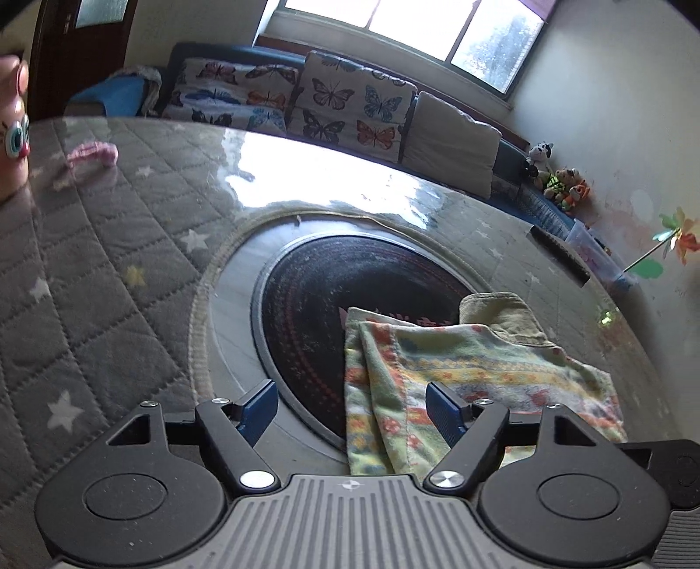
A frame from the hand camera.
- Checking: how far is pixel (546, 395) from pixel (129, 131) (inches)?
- Roughly 23.0 inches.
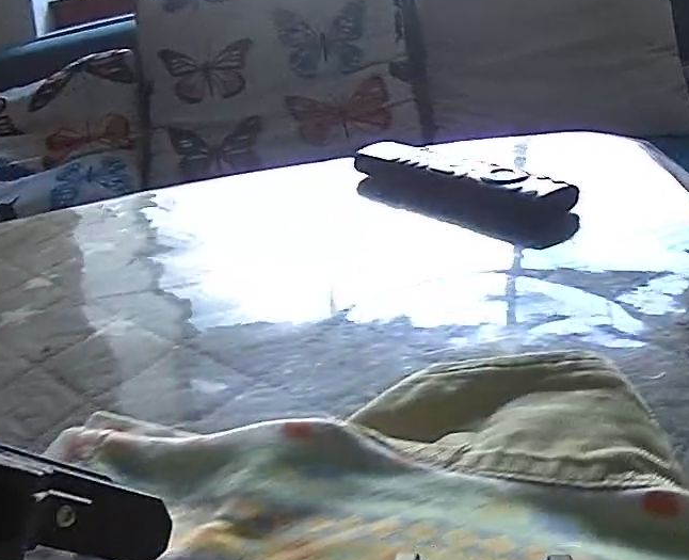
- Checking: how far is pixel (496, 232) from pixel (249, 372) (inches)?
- Roughly 7.0 inches.
